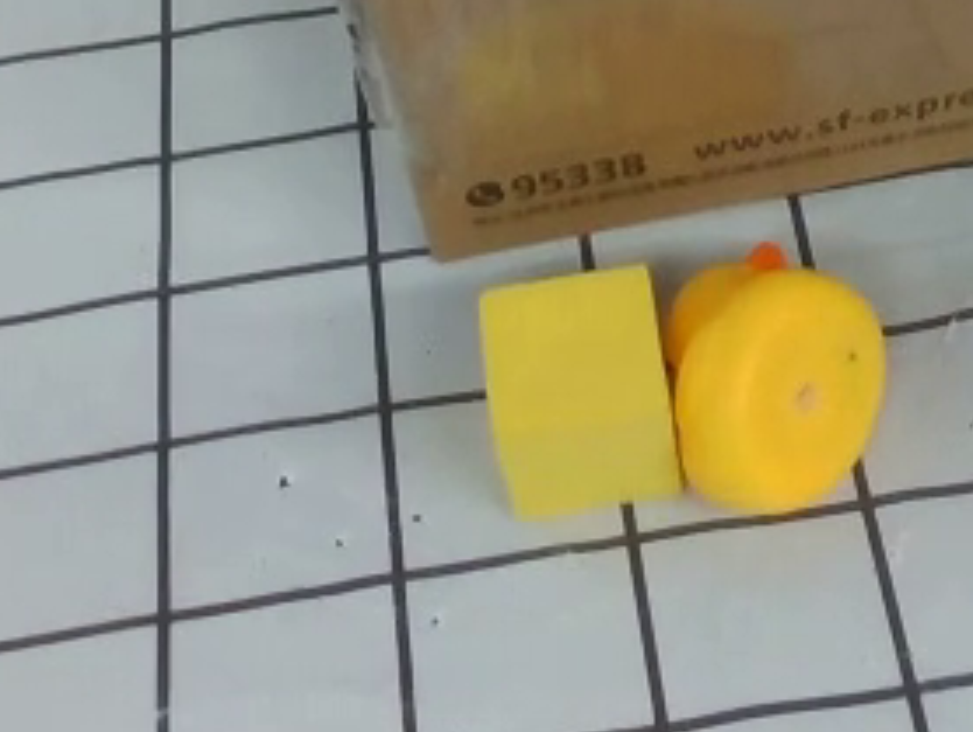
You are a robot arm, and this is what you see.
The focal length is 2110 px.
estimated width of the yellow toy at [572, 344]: 3.4 cm
